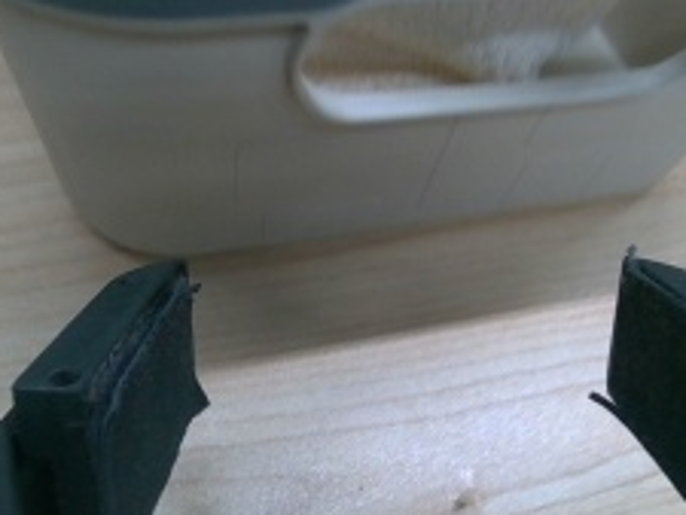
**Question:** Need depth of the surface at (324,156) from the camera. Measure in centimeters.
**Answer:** Around 13.3 centimeters.

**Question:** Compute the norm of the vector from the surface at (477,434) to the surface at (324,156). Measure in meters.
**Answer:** Around 0.069 meters.

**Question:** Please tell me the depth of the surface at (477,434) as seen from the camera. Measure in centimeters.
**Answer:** Around 14.6 centimeters.

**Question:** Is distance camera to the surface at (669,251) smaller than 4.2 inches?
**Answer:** No.

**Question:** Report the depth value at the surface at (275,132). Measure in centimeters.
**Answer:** Around 12.3 centimeters.

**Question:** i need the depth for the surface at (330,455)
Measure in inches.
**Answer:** Around 5.5 inches.

